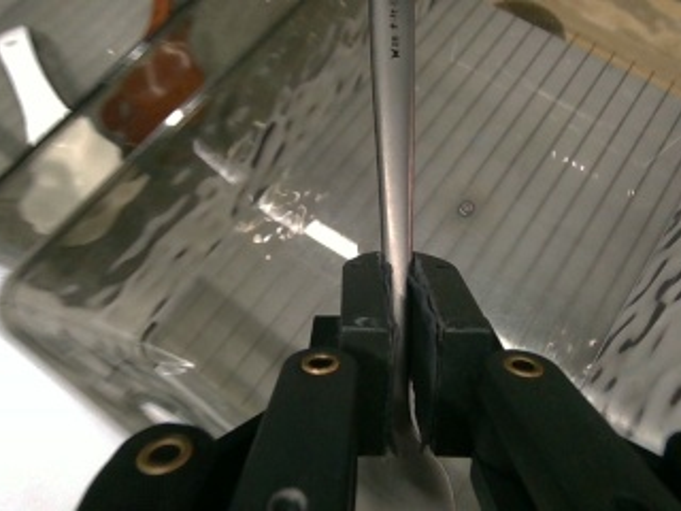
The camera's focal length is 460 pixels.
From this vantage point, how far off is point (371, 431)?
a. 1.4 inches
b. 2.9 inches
b. 2.9 inches
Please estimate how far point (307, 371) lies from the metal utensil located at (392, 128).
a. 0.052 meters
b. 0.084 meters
a. 0.052 meters
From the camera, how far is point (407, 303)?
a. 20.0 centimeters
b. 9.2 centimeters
b. 9.2 centimeters
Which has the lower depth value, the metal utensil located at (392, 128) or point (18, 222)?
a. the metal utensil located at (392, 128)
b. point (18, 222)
a. the metal utensil located at (392, 128)
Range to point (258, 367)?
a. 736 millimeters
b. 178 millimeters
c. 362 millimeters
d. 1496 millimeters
b. 178 millimeters
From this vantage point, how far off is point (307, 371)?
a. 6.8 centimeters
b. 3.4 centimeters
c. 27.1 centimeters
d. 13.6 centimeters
a. 6.8 centimeters
